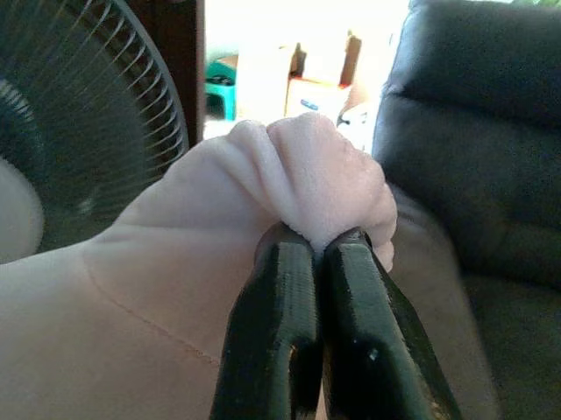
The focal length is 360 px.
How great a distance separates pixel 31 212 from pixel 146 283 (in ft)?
0.49

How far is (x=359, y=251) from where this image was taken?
0.244ft

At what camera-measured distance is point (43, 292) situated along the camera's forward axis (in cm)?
12.2

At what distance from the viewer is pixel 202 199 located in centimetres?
11.5

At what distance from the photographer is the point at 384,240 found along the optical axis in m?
0.12

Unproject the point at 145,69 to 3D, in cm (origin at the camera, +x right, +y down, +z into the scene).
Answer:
(-10.9, -10.9, 27.8)

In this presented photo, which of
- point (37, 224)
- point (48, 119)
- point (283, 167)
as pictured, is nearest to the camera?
point (283, 167)

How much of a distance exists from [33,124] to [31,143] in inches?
0.58

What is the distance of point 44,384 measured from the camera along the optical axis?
0.10 m

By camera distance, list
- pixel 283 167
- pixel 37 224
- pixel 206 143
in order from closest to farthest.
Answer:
pixel 283 167 < pixel 206 143 < pixel 37 224

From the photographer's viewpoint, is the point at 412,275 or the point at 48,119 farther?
the point at 412,275

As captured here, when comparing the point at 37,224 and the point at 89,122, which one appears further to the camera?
the point at 89,122

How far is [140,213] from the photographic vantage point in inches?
5.02

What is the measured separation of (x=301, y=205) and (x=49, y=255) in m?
0.11

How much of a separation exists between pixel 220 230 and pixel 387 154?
2.260 feet

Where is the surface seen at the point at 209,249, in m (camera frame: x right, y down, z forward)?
(-0.024, 0.013, 0.114)

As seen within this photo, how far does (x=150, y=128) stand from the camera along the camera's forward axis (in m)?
0.30

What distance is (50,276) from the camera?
0.13 metres

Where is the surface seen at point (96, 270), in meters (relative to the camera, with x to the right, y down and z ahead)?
(-0.067, 0.022, 0.126)

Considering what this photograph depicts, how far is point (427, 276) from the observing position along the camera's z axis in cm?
50.2

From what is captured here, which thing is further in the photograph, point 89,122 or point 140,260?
point 89,122

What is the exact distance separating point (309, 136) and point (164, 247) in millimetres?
62

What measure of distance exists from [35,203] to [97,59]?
119 mm
